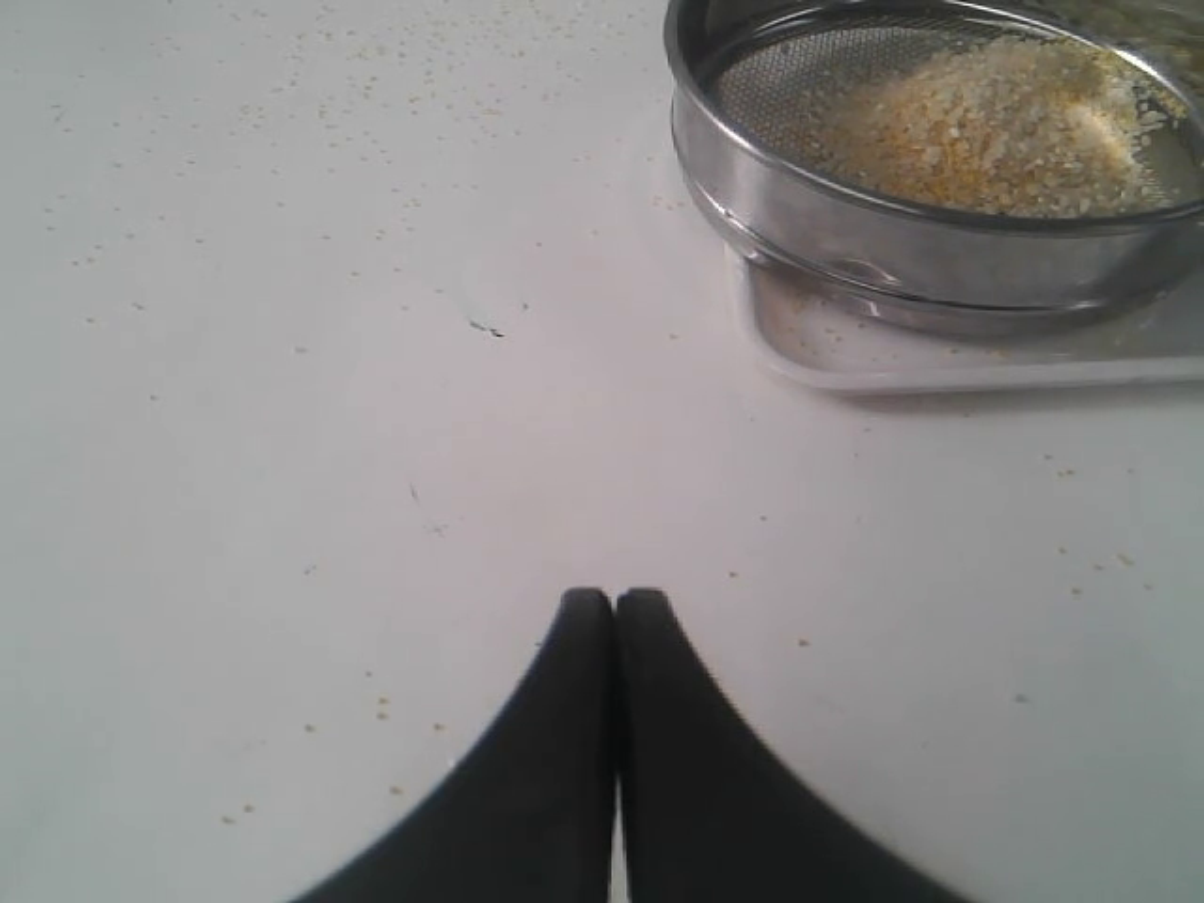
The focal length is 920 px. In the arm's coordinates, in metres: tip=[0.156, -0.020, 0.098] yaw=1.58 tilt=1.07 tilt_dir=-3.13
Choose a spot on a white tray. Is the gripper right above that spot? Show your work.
White tray: pixel (809, 339)
Where the gripper would land: (613, 885)
Offset right in the image ≈ 0.067 m
Offset up in the image ≈ 0.164 m
Image right, in the arm's axes = (cos(yaw), sin(yaw)) = (cos(1.58), sin(1.58)) = (-0.009, 1.000)
Image up, in the arm's axes = (-sin(yaw), cos(yaw)) = (-1.000, -0.009)
Move = offset right × image right + offset up × image up = 0.067 × (-0.009, 1.000) + 0.164 × (-1.000, -0.009) = (-0.165, 0.066) m
Goal = tip + move = (0.156, -0.020) + (-0.165, 0.066) = (-0.009, 0.046) m
Length of the move = √((-0.165)² + 0.066²) = 0.178 m
Lined up (within 0.02 m)? 0.178 ≥ 0.02, so no
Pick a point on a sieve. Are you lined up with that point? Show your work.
Sieve: pixel (759, 64)
Where the gripper would land: (613, 885)
Offset right in the image ≈ 0.064 m
Offset up in the image ≈ 0.304 m
Image right, in the arm's axes = (cos(yaw), sin(yaw)) = (cos(1.58), sin(1.58)) = (-0.009, 1.000)
Image up, in the arm's axes = (-sin(yaw), cos(yaw)) = (-1.000, -0.009)
Move = offset right × image right + offset up × image up = 0.064 × (-0.009, 1.000) + 0.304 × (-1.000, -0.009) = (-0.305, 0.061) m
Goal = tip + move = (0.156, -0.020) + (-0.305, 0.061) = (-0.149, 0.041) m
Length of the move = √((-0.305)² + 0.061²) = 0.311 m
Lined up (within 0.02 m)? 0.311 ≥ 0.02, so no
